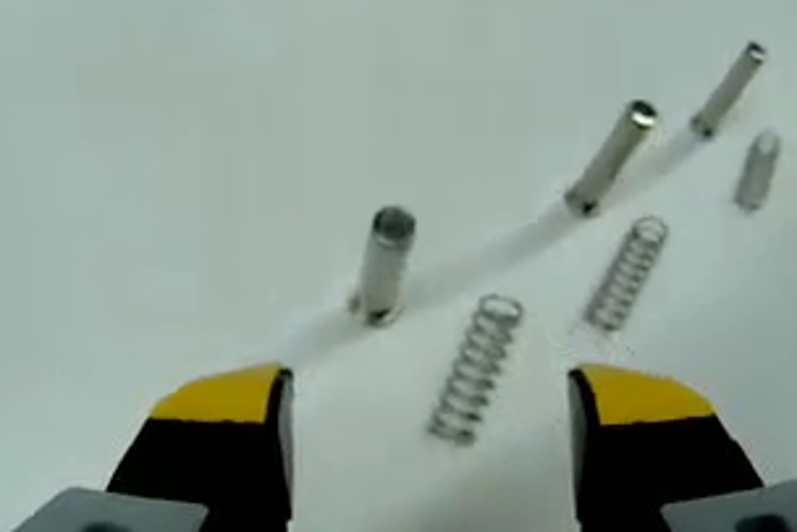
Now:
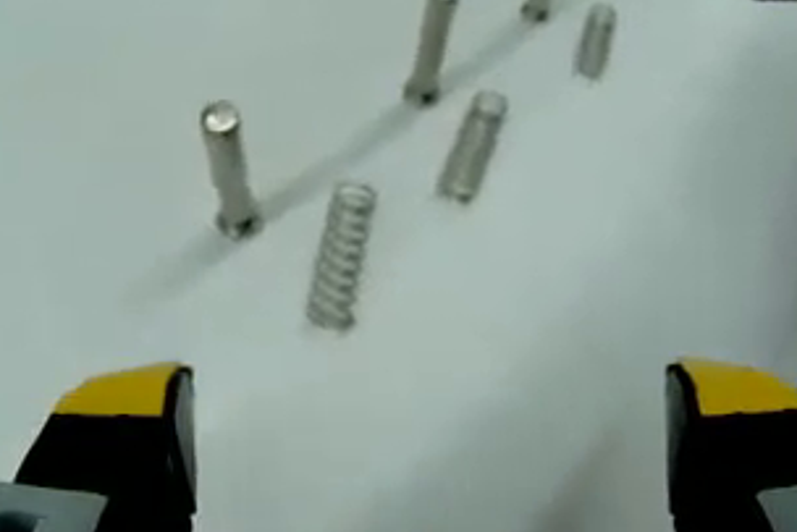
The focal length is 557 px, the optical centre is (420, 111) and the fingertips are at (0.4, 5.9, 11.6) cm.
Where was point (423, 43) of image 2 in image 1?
[601, 157]
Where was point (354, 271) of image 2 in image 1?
[486, 387]
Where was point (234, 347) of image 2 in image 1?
[350, 440]
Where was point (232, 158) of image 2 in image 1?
[392, 259]
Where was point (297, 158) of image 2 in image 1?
[443, 245]
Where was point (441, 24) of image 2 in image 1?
[628, 146]
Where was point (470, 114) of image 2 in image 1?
[629, 237]
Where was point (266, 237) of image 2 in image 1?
[397, 330]
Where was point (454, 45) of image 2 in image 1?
[630, 163]
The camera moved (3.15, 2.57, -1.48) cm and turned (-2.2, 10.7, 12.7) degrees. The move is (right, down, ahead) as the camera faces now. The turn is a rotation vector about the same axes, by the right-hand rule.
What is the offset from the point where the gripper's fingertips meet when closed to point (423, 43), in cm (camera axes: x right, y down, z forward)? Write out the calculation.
Match in image 1: (601, 157)
Lens distortion: too large to triangulate
Estimated depth ≈ 22.7 cm
Right of the camera = (x − centre x) × depth ÷ focal length = (423 − 420) × 22.7 ÷ 557 = 0.1 cm
Down from the camera = (y − centre y) × depth ÷ focal length = (43 − 111) × 22.7 ÷ 557 = -2.8 cm
From the fingertips = (right, down, depth) − fingertips = (0.1, -2.8, 22.7) − (0.4, 5.9, 11.6) = (-0.3, -8.7, 11.1) cm
Is that point where the fingertips would close? no
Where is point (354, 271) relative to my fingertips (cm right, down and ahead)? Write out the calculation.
Match in image 1: (486, 387)
Lens distortion: too large to triangulate
Estimated depth ≈ 19.0 cm
Right of the camera ≈ -2.3 cm
Down from the camera ≈ 5.6 cm
From the fingertips = (right, down, depth) − fingertips = (-2.3, 5.6, 19.0) − (0.4, 5.9, 11.6) = (-2.7, -0.3, 7.4) cm
Is that point where the fingertips would close? no
